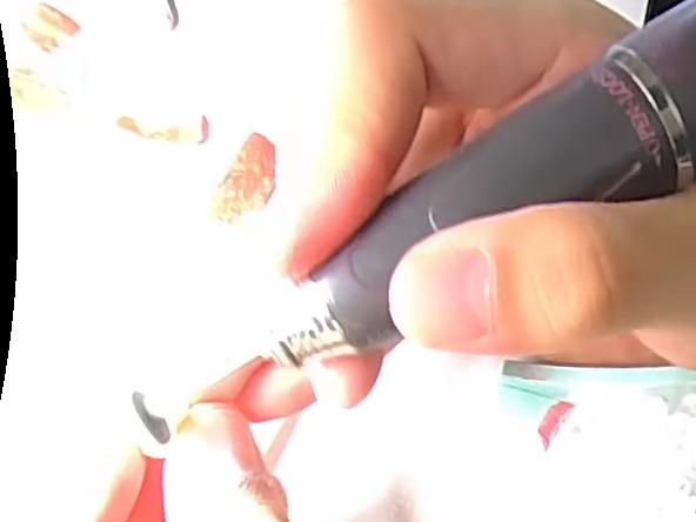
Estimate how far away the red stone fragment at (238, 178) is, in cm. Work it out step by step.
Edges: (267, 138), (223, 222)
Actual size ~ 2.8 cm
Size in the image = sqrt((267 - 223)**2 + (222 - 138)**2) = 95 px
Focal length ~ 800 px
Distance = focal length * actual size / size in the image = 800 * 2.8 / 95 = 23.6 cm
